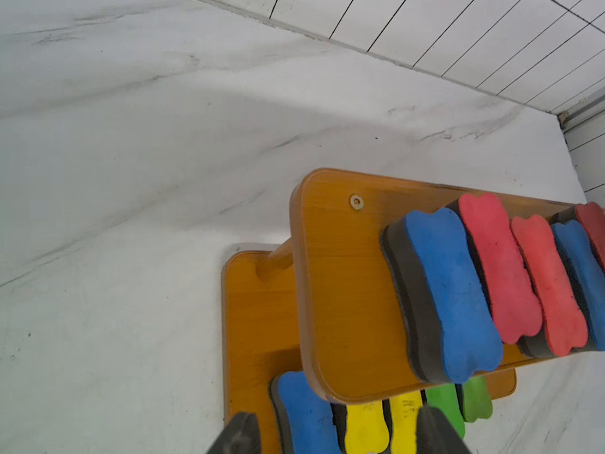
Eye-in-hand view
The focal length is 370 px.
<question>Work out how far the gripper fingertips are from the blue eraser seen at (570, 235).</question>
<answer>7.9in</answer>
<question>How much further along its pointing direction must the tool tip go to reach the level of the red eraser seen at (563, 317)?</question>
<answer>3.5in</answer>
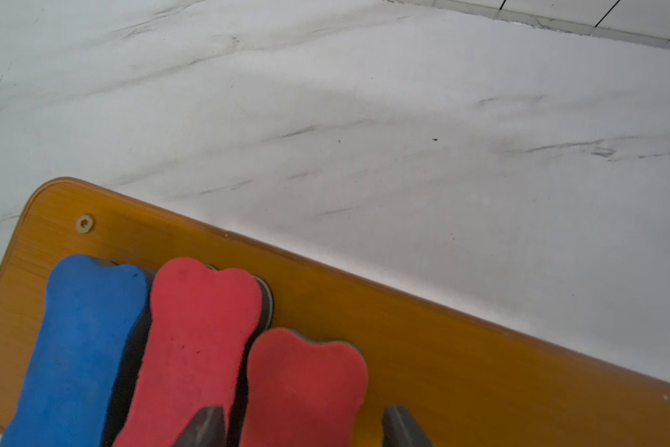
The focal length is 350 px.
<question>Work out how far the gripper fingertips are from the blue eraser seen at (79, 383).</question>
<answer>3.0in</answer>
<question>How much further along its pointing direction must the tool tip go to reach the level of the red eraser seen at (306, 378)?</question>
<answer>0.5in</answer>
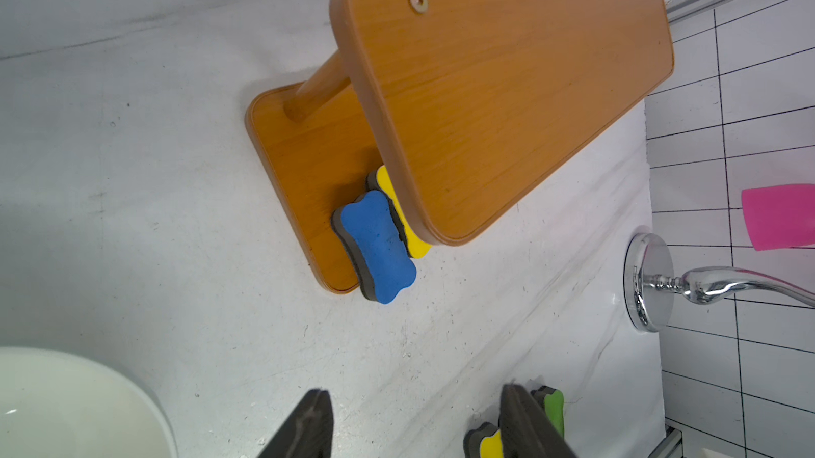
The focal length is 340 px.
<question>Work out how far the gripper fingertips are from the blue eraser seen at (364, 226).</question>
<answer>5.6in</answer>
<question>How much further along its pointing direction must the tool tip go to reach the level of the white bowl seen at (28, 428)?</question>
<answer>1.3in</answer>
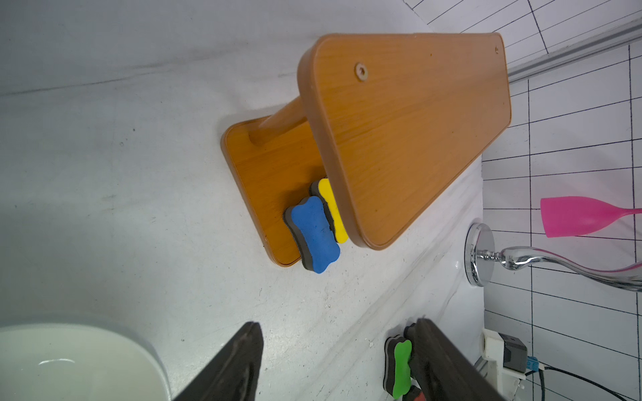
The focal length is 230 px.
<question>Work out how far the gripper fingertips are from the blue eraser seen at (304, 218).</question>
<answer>5.1in</answer>
